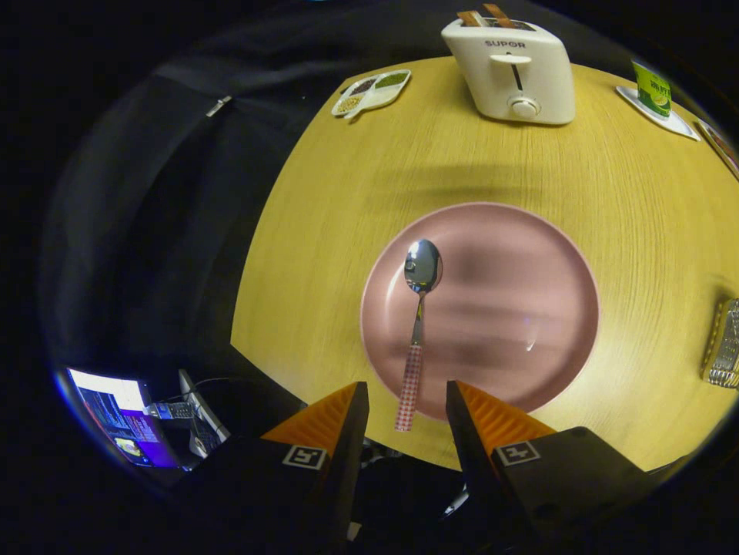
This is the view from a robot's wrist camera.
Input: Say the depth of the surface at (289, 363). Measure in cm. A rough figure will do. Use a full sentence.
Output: From the viewpoint of this photo, the surface at (289, 363) is 35 cm away.
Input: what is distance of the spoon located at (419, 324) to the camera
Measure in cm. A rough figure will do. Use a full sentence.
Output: Seen from the camera, the spoon located at (419, 324) lies at a depth of 23 cm.
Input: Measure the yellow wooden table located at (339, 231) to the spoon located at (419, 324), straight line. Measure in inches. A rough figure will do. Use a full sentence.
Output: Measured in 3D, the distance from the yellow wooden table located at (339, 231) to the spoon located at (419, 324) is 7 in.
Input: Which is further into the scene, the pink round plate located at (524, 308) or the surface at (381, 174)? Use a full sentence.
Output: Of the pink round plate located at (524, 308) and the surface at (381, 174), the one with the larger depth is the surface at (381, 174).
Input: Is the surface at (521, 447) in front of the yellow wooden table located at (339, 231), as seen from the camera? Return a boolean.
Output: True
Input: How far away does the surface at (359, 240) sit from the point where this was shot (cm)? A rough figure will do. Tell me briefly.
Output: The depth of the surface at (359, 240) is 31 cm.
